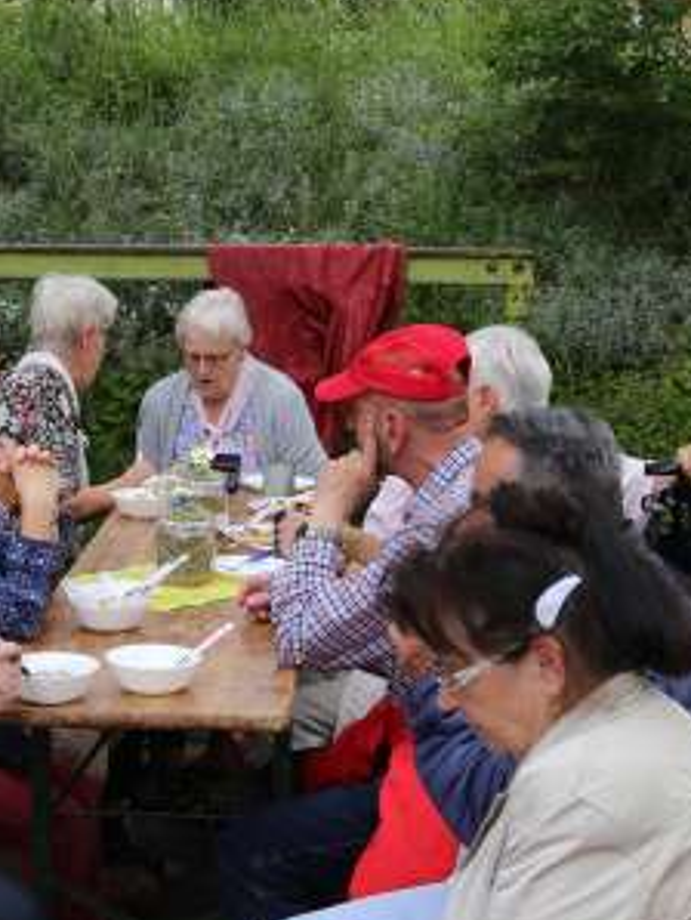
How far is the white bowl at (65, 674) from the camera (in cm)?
309.1
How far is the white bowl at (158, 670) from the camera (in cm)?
317.4
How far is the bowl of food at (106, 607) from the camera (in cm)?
353.7
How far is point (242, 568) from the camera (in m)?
4.102
